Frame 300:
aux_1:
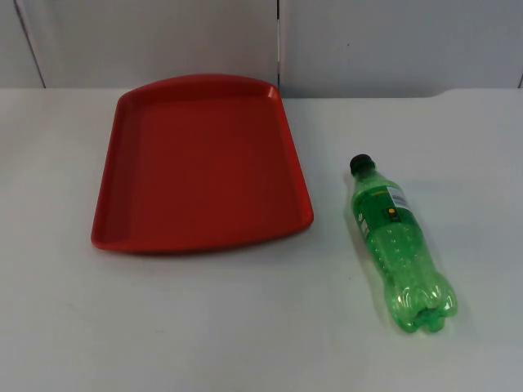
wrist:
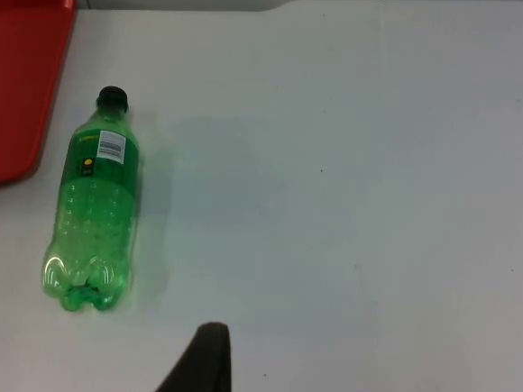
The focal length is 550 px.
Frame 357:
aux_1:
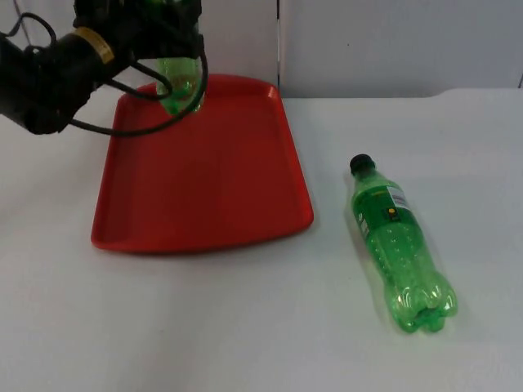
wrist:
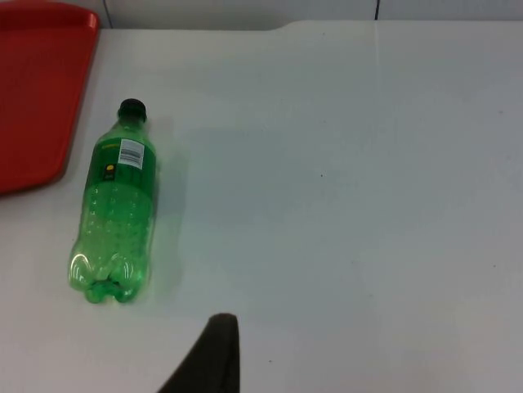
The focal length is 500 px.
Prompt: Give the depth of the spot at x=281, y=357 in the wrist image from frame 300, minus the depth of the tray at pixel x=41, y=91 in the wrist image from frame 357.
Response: -23.4 cm

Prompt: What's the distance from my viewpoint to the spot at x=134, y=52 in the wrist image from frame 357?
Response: 69.6 cm

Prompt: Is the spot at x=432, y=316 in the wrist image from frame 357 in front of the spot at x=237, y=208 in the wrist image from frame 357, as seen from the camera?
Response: Yes

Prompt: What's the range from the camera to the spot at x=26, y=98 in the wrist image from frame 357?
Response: 63.6 cm

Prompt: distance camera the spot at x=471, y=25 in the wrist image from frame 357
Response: 70.2 cm

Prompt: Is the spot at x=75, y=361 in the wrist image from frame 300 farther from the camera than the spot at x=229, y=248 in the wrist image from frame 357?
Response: No

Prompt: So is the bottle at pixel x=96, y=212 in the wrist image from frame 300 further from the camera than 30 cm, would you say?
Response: Yes

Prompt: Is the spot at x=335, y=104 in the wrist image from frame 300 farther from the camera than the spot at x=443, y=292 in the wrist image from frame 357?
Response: Yes

